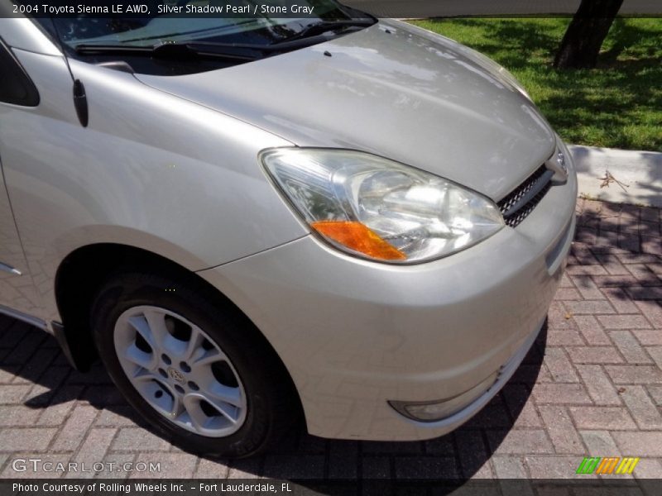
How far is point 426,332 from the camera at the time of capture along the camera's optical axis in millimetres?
1654

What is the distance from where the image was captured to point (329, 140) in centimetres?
179

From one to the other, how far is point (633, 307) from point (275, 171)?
2308 mm

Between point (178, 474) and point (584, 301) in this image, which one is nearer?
point (178, 474)

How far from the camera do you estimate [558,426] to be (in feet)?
7.81

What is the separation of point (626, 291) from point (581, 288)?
23cm

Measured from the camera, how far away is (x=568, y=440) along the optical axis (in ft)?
7.60

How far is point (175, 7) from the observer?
8.11ft

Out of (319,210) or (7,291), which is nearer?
(319,210)

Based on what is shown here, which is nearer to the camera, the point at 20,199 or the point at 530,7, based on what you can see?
the point at 20,199

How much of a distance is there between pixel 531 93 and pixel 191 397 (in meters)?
4.98

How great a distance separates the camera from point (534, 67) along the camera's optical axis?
703cm

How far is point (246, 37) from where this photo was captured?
2426 millimetres

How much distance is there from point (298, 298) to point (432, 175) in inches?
22.1

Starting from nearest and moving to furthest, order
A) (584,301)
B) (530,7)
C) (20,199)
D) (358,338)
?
(358,338) < (20,199) < (584,301) < (530,7)

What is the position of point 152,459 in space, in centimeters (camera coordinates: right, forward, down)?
(-69, 230, 82)

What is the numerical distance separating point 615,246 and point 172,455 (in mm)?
2856

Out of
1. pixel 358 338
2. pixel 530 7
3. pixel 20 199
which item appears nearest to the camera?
pixel 358 338

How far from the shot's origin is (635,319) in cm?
300

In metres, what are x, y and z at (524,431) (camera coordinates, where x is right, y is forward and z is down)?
(0.77, 2.37, 0.73)

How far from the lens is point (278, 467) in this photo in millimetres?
2252

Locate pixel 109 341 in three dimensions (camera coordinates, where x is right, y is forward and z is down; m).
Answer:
(-0.81, 2.19, 0.35)

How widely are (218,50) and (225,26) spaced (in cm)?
35
